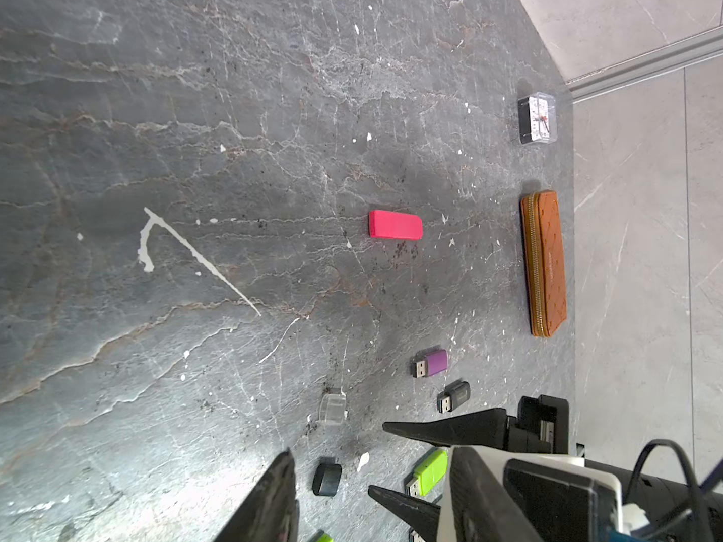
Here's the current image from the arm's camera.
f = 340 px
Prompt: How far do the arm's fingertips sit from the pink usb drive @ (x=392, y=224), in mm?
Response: Looks like 181 millimeters.

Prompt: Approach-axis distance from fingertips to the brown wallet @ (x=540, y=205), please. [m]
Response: 0.386 meters along the approach axis.

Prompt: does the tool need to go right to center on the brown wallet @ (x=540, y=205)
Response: yes

